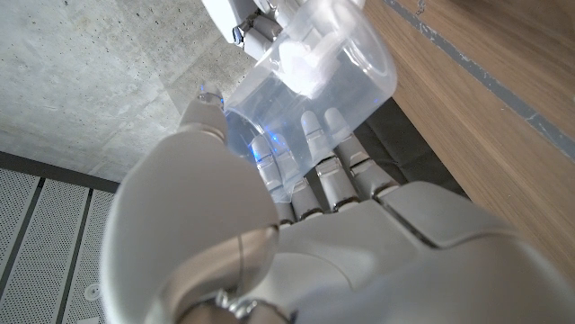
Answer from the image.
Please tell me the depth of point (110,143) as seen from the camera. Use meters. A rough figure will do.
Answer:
~1.00 m
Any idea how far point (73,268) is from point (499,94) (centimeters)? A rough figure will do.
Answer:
~150 cm
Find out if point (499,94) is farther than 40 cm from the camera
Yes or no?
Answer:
no
